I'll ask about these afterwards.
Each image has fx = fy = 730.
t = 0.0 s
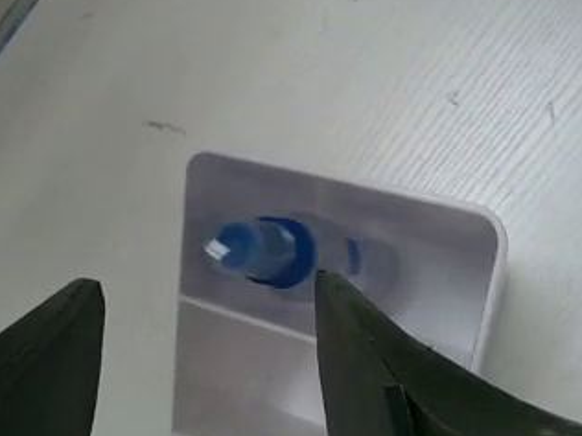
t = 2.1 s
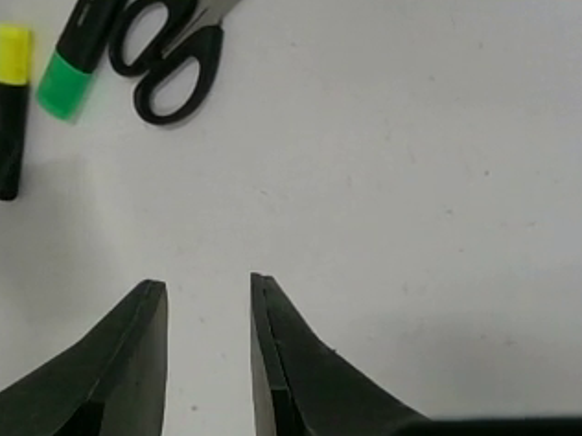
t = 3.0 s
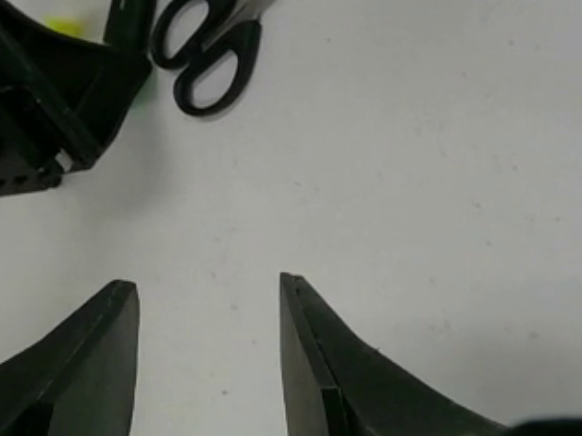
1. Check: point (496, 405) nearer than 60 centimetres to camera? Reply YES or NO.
YES
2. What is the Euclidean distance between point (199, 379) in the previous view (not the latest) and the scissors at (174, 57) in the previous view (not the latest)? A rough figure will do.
16 centimetres
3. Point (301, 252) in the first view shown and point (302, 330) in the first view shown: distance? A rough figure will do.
3 centimetres
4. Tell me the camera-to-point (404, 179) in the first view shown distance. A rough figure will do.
34 centimetres
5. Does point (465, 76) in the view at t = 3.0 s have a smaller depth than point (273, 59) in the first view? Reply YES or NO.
YES
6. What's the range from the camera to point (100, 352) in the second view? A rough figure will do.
10 centimetres
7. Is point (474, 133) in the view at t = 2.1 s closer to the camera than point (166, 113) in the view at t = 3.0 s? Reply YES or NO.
YES
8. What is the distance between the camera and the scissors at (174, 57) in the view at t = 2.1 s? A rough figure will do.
34 centimetres
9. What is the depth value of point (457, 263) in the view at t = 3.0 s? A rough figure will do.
30 centimetres
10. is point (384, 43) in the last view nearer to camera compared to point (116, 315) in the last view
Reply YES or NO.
NO
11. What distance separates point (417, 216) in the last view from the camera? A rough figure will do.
31 centimetres
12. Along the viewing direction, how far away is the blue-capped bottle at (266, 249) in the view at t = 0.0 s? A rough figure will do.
21 centimetres
